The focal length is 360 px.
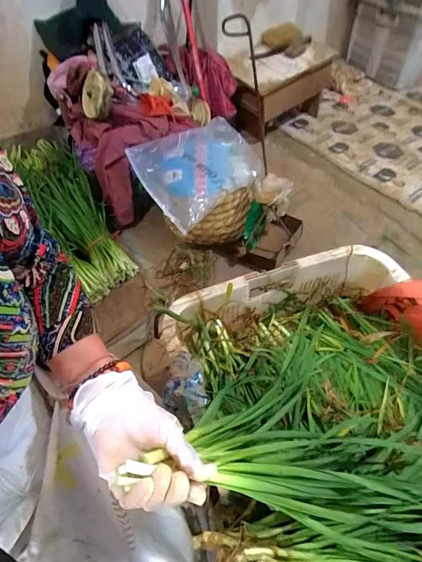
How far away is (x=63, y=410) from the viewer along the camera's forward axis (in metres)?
0.41

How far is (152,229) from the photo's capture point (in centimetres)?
137.4

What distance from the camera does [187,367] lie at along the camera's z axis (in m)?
0.57

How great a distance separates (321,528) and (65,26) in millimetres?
1504

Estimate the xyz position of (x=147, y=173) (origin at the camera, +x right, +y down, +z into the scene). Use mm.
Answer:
(-199, -340, 1150)

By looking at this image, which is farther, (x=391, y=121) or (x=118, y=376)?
(x=391, y=121)

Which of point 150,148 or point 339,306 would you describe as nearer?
point 339,306

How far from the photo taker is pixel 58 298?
36.9 cm

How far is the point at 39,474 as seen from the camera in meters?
0.39

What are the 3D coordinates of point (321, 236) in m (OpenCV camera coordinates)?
(0.452, -0.183, 1.495)

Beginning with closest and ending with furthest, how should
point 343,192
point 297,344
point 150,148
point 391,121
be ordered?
point 297,344
point 150,148
point 343,192
point 391,121

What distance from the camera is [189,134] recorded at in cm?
127.0

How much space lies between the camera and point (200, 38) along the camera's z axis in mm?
1645

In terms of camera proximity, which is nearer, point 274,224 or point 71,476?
point 71,476

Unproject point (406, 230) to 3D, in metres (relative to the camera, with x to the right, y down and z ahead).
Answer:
(0.747, -0.192, 1.395)

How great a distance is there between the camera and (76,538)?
406 mm

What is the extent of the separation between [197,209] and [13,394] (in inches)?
35.55

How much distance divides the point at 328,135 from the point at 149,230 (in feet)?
3.64

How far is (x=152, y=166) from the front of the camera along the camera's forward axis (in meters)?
1.15

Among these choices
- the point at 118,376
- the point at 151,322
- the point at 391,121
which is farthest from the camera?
the point at 391,121

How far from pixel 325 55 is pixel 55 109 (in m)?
1.57

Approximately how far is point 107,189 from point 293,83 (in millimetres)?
1160

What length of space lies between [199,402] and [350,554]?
247 mm
